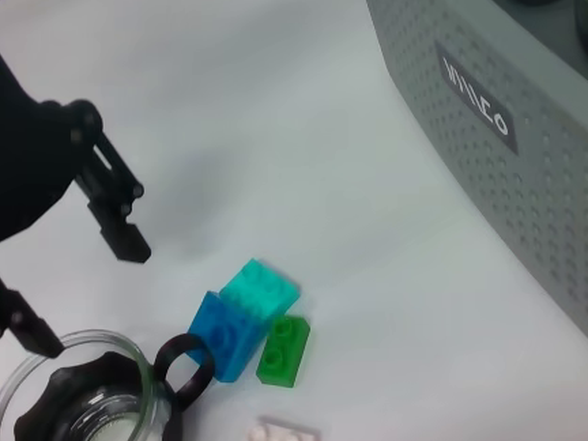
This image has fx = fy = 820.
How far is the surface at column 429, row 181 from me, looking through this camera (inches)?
Roughly 16.5 inches from the viewpoint.

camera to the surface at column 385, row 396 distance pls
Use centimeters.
It's about 35.8 centimeters away.

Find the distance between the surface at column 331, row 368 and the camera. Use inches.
14.7 inches or so.

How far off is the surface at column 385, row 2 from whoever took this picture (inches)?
It's roughly 14.6 inches from the lens.

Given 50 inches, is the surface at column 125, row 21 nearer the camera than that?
Yes

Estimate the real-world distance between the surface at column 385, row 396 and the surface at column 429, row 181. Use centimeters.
The distance is about 11.7 centimeters.

